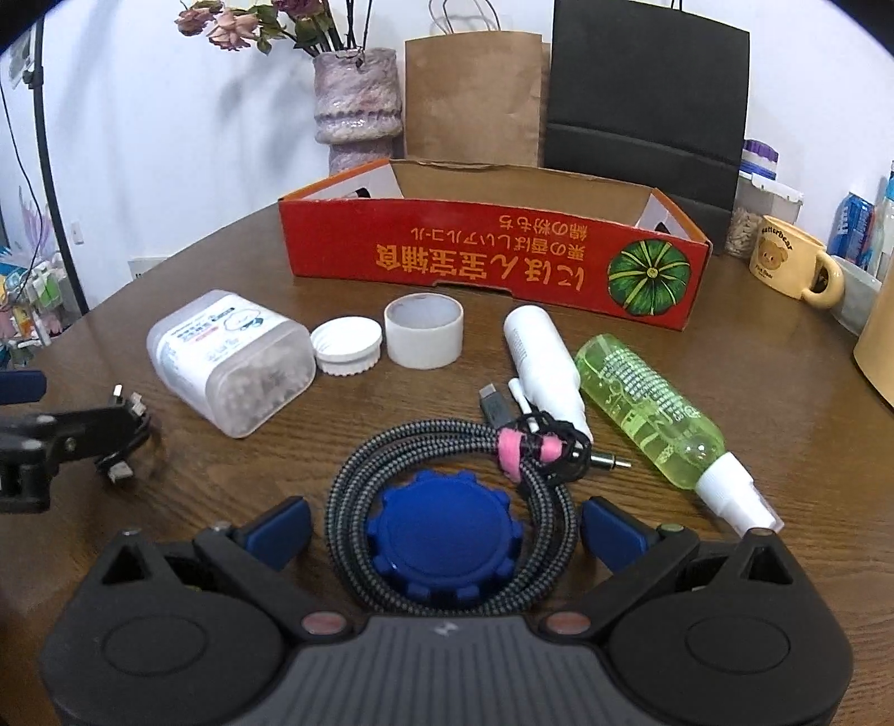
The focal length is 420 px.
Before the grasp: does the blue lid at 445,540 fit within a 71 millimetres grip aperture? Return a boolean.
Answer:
True
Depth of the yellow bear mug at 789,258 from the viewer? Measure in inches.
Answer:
13.3 inches, roughly.
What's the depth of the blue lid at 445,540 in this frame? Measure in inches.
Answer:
Its depth is about 5.2 inches.
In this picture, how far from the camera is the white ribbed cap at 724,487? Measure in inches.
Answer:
The camera is 5.4 inches from the white ribbed cap at 724,487.
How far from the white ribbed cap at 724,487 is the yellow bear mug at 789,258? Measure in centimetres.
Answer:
Best guess: 40.5 centimetres.
